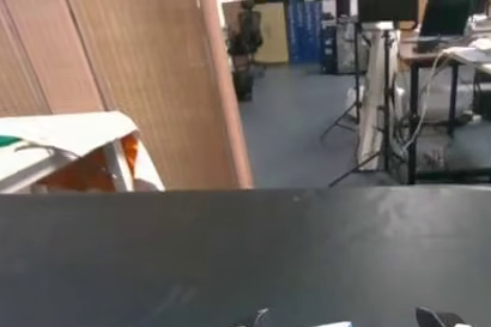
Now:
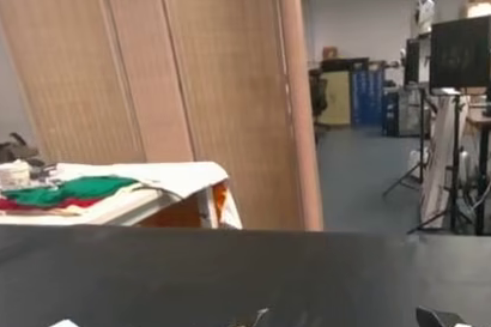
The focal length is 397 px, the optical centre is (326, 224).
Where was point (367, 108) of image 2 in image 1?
[305, 43]
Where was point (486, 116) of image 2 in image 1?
[417, 52]
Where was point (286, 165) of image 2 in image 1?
[210, 111]
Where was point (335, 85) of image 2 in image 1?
[270, 18]
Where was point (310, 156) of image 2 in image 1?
[231, 100]
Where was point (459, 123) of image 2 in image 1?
[389, 61]
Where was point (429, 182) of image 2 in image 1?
[364, 122]
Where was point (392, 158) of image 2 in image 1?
[330, 98]
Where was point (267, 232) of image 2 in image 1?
[158, 194]
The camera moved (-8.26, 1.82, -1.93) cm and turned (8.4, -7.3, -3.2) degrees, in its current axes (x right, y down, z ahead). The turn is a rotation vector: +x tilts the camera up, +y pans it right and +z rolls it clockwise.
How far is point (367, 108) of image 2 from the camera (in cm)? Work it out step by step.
Match in image 1: (305, 43)
Lens distortion: small
With the camera's turn undone = (305, 43) rotated by (-8.4, 7.3, 3.2) degrees = (364, 110)
Parallax in x = 364 − 367 = -3 px, too small to triangulate
Depth by eye ≈ 606.5 cm
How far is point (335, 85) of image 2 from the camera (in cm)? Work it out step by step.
Match in image 1: (270, 18)
Lens distortion: small
With the camera's turn undone = (270, 18) rotated by (-8.4, 7.3, 3.2) degrees = (332, 87)
Parallax in x = 332 − 335 = -3 px, too small to triangulate
Depth by eye ≈ 601.4 cm
